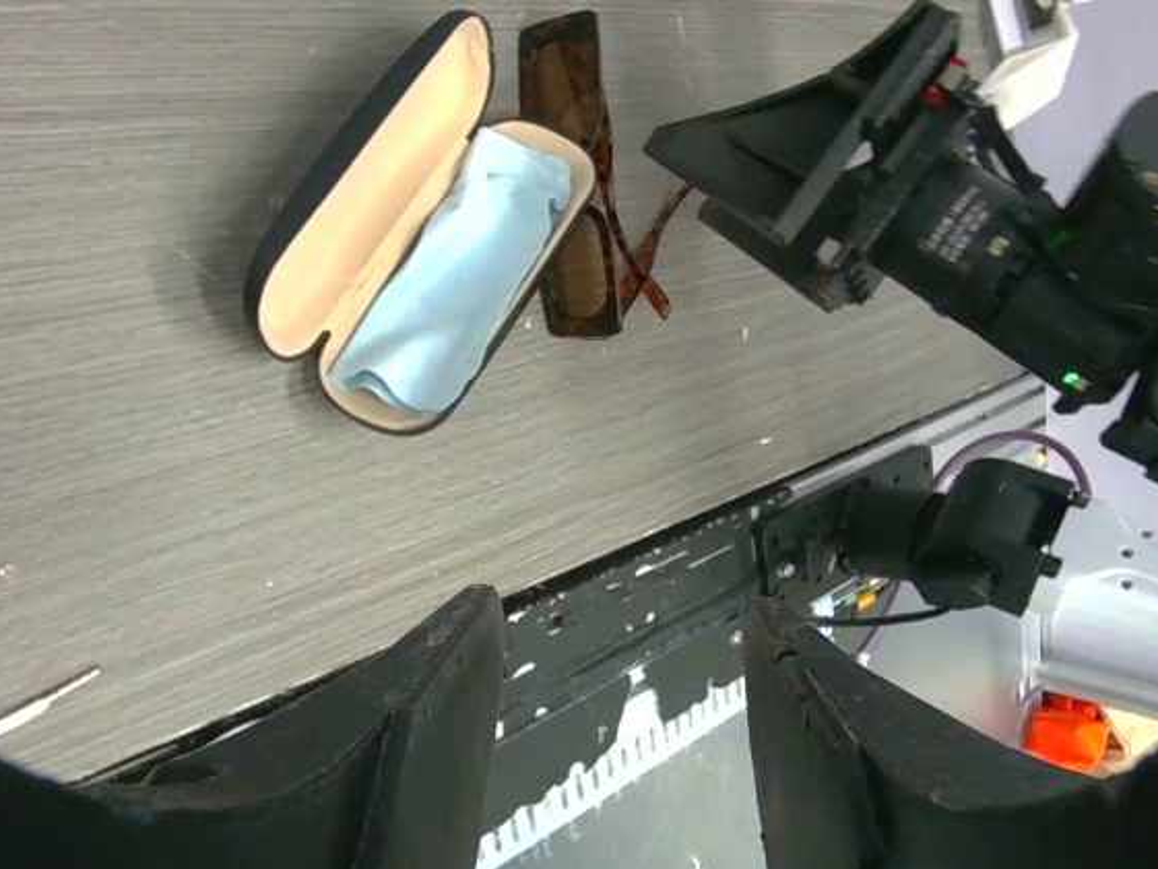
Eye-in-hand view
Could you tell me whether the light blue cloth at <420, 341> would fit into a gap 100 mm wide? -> yes
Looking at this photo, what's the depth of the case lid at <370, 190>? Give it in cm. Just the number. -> 34.0
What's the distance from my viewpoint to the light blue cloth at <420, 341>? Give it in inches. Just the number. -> 14.5
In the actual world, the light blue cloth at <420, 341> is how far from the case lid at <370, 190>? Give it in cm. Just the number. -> 6.1
